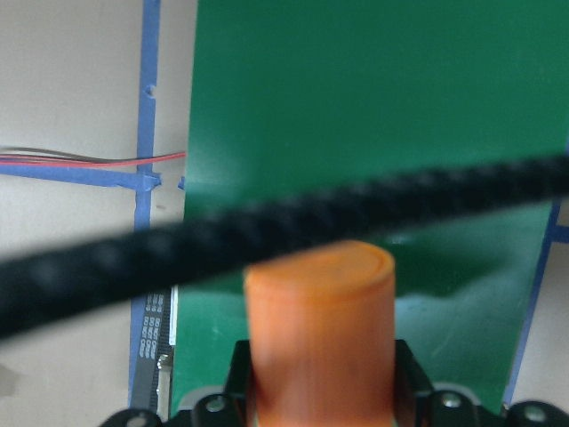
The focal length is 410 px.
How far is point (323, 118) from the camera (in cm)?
16.7
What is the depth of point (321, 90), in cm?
16.4
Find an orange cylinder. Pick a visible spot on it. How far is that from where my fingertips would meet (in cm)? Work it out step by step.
Where the fingertips would meet: pixel (318, 363), depth ≈ 16.0 cm
Orange cylinder: pixel (321, 302), depth ≈ 12.8 cm
Forward = object depth − fingertip depth = 12.8 − 16.0 = -3.2 cm
Right of the fingertips ≈ -0.2 cm
Down from the fingertips ≈ -3.0 cm
Straight-line distance = √(forward² + right² + down²) = √((-3.2)² + (-0.2)² + (-3.0)²) = 4.4 cm
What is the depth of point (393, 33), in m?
0.159
